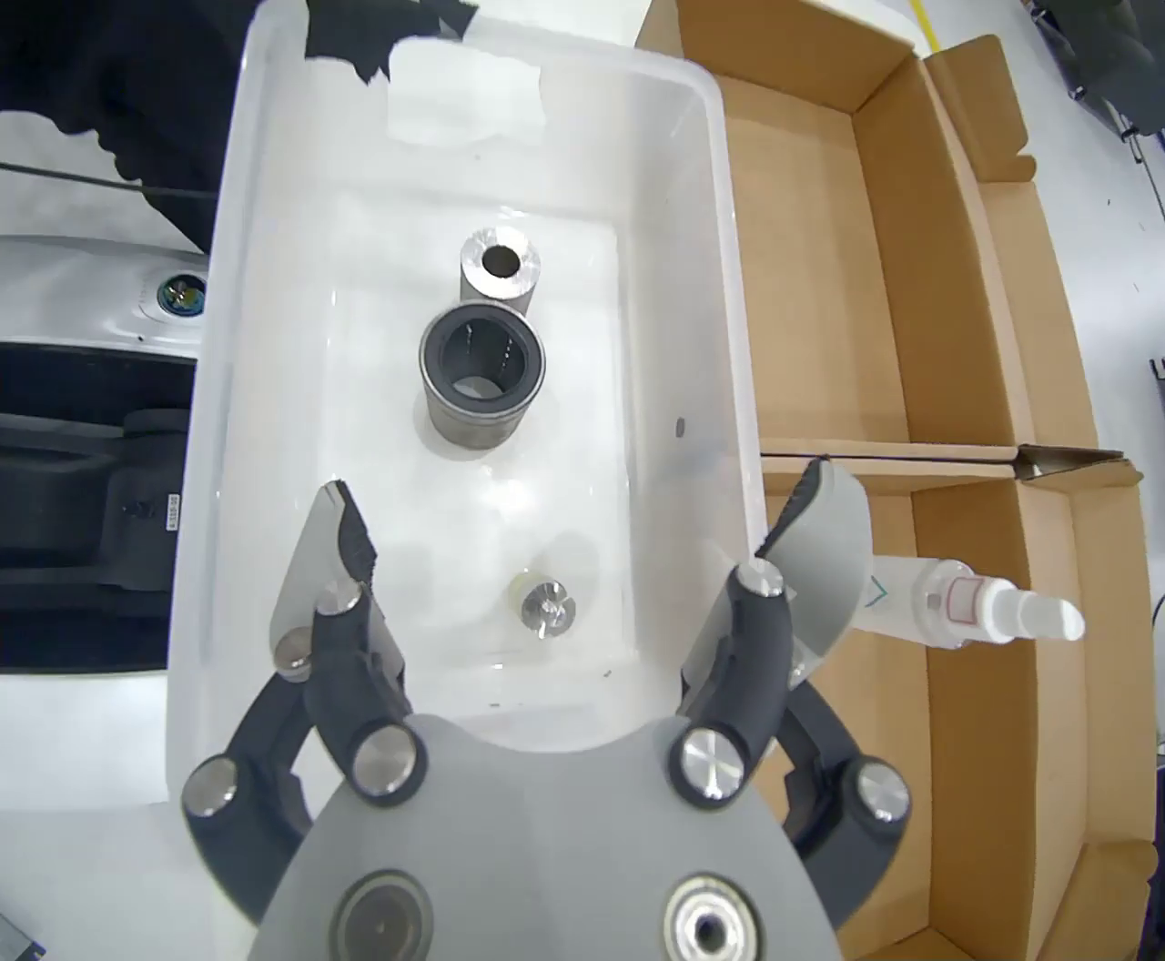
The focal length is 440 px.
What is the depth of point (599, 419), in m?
0.261
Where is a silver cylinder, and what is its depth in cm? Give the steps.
Pixel: (499, 258)
Edges: (460, 257), (539, 275)
Size in the image = sqrt((539 - 460)^2 + (275 - 257)^2) = 81 px
Physical size ≈ 3.8 cm
Depth = focal length * physical size / size in the image = 440 * 3.8 / 81 = 20.6 cm
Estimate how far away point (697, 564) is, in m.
0.195
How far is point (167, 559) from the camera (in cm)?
45.2
